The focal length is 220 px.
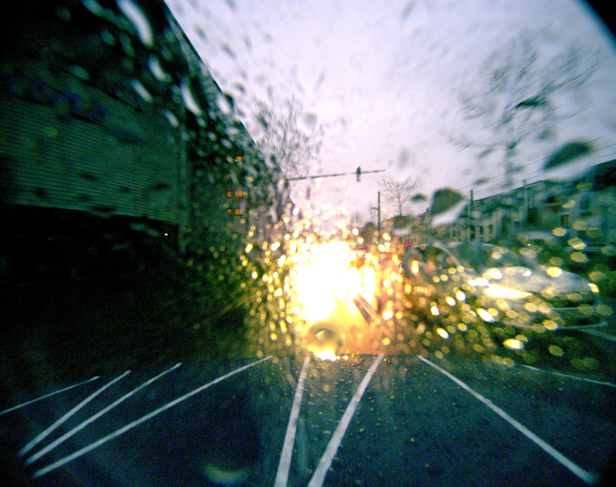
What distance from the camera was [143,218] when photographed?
17.4 metres

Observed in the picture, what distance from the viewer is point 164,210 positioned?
19723mm

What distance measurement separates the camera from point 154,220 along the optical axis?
18.5 m

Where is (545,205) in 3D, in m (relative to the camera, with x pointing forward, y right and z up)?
(7.28, 7.94, 1.36)

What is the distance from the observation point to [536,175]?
7388 mm

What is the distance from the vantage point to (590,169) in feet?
21.4

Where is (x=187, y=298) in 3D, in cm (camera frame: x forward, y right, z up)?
(599, -338, -146)

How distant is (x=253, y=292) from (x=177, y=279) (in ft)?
16.6

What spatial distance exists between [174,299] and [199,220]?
3329 centimetres

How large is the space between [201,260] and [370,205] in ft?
84.4

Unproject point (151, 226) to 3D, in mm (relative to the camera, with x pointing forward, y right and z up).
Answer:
(20921, -15228, 1842)

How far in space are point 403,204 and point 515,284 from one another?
64.5 feet

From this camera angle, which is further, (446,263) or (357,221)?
(357,221)

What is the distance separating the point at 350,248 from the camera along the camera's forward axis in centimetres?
1718

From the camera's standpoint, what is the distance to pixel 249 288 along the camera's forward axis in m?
7.45

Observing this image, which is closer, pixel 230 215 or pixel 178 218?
pixel 178 218

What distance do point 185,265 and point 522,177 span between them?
745 inches

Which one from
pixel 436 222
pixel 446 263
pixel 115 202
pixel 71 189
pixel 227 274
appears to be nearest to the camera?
pixel 446 263

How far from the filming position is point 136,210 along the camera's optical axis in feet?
55.4

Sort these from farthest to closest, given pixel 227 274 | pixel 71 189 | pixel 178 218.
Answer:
pixel 178 218, pixel 71 189, pixel 227 274

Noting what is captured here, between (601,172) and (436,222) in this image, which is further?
(436,222)

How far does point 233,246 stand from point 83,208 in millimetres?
21488

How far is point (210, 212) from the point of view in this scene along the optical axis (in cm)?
3545
